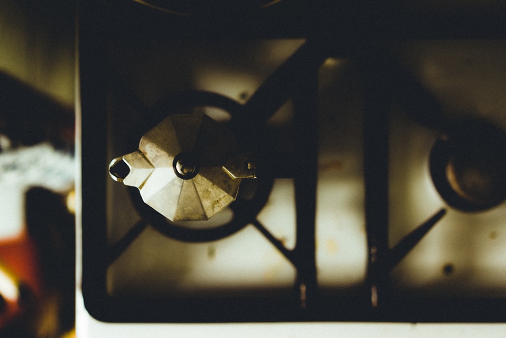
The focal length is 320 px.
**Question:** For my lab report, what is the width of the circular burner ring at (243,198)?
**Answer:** The circular burner ring at (243,198) has a width of 5.3in.

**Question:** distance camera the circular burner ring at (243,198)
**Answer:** The circular burner ring at (243,198) is at a depth of 11.3in.

